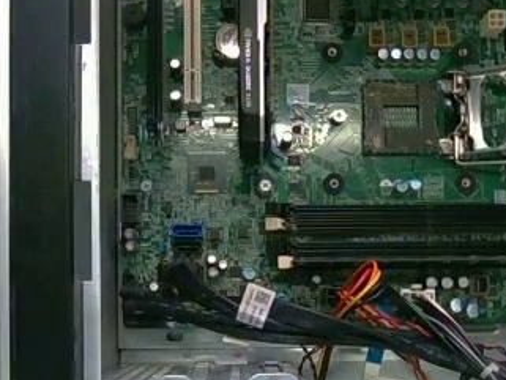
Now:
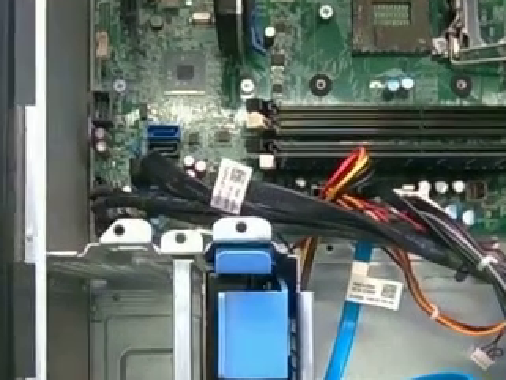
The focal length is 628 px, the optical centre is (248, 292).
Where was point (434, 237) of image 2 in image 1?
[441, 344]
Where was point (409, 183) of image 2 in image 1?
[417, 281]
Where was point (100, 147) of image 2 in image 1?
[128, 246]
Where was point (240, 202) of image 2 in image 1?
[264, 319]
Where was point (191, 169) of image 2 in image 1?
[214, 267]
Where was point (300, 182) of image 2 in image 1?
[316, 278]
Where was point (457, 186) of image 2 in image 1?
[462, 282]
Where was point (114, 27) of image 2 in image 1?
[140, 129]
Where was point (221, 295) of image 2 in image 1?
out of view
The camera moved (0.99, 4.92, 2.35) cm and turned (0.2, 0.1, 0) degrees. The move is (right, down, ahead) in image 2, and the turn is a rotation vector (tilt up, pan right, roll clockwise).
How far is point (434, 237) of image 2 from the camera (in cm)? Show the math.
Match in image 1: (441, 344)
Lens distortion: small
With the camera's turn undone = (441, 344) rotated by (-0.2, -0.1, 0) degrees = (440, 346)
Disparity in y = 346 - 237 = 109 px
Pixels from centre = 346 - 292 = 54 px
Depth = (focal length × move down - pixels from centre × move ahead) / disparity = (628 × 4.92 - 54 × 2.35) / 109 = (3089.76 - 126.9) / 109 = 2962.86 / 109 = 27.2 cm
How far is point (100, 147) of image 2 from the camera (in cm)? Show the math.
Match in image 1: (128, 246)
Lens distortion: small
With the camera's turn undone = (128, 246) rotated by (-0.2, -0.1, 0) degrees = (127, 248)
Disparity in y = 248 - 147 = 101 px
Pixels from centre = 248 - 292 = -44 px
Depth = (focal length × move down - pixels from centre × move ahead) / disparity = (628 × 4.92 - (-44) × 2.35) / 101 = (3089.76 - (-103.4)) / 101 = 3193.16 / 101 = 31.6 cm
